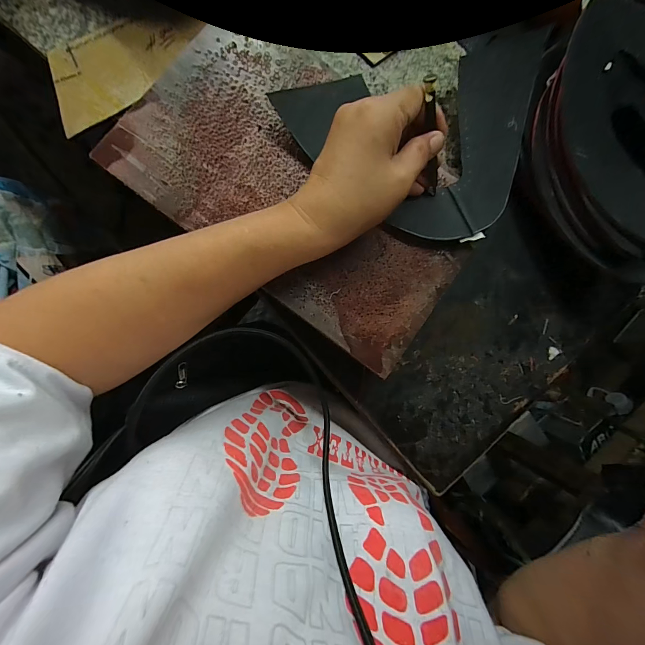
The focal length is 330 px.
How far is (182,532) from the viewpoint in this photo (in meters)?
0.151

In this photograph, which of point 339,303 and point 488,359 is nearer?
point 339,303

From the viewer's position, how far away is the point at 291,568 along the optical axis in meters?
0.175

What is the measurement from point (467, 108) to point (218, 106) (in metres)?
0.213

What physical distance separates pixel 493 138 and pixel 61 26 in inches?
14.63

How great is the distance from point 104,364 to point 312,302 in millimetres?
146

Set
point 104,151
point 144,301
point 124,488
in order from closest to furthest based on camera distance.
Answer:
1. point 124,488
2. point 144,301
3. point 104,151

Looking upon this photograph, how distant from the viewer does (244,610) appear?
0.145 meters

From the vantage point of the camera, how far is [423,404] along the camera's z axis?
0.307m

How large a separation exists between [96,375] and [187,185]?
0.150 metres

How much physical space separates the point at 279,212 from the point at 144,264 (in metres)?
0.087

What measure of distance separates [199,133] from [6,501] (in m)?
0.253

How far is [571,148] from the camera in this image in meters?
0.296

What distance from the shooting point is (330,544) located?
204 millimetres

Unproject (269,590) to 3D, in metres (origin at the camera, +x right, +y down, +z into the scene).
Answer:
(-0.026, 0.129, 0.157)

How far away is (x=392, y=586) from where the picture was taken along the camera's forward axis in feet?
0.617

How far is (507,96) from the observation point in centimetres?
29.0

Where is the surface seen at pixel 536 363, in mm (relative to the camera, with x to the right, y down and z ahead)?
(212, 41, 324)

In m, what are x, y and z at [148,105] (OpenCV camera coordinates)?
(-0.133, -0.166, 0.250)

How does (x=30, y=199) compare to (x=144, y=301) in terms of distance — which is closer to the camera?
(x=144, y=301)

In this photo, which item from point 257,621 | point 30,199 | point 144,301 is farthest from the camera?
point 30,199

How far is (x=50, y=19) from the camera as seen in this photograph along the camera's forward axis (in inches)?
10.32
